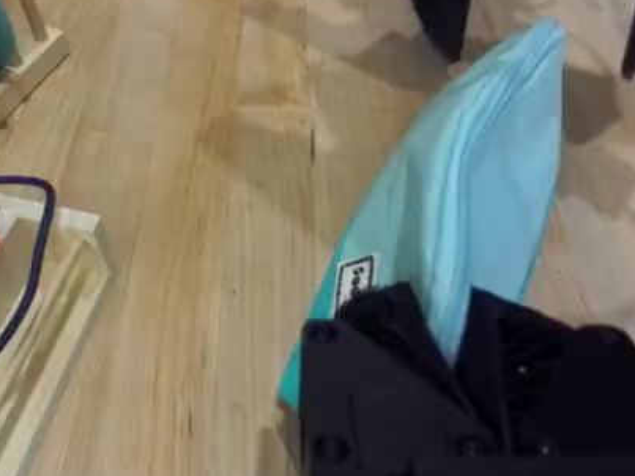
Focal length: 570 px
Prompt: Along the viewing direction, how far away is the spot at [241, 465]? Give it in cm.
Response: 22.8cm

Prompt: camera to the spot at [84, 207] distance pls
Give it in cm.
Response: 29.7cm

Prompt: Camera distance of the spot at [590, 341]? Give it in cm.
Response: 13.5cm

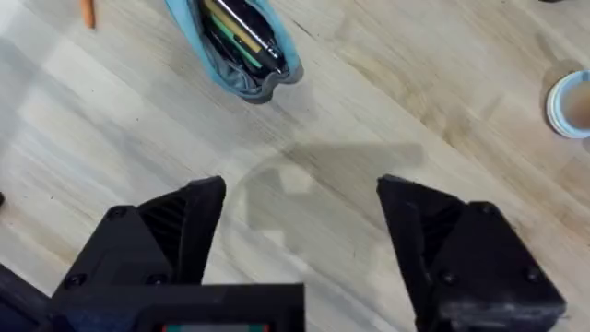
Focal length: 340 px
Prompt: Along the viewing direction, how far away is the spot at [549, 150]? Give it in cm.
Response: 42.2cm

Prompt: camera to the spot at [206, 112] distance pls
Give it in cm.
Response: 40.7cm

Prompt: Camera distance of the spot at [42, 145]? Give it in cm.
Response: 40.3cm

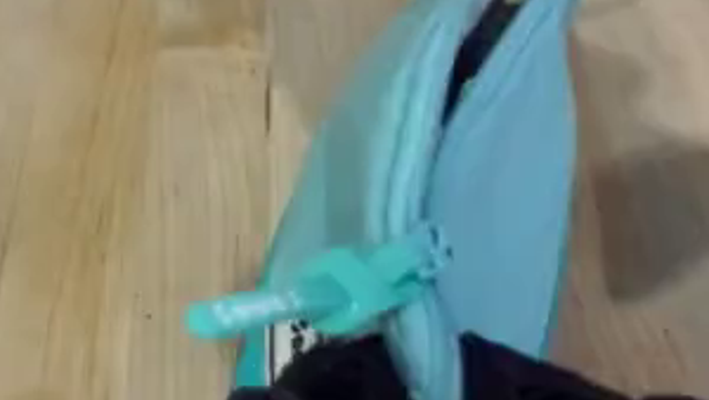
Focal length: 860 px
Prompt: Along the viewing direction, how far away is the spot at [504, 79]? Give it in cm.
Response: 22.8cm

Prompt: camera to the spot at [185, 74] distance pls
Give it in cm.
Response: 35.3cm

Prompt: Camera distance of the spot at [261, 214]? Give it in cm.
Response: 31.1cm

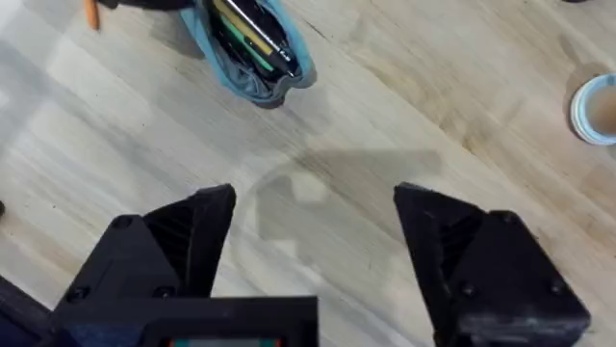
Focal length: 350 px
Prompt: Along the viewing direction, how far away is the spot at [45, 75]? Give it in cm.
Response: 39.9cm

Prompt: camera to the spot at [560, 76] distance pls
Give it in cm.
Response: 41.6cm

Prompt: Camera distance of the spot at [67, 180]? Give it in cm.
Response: 40.6cm

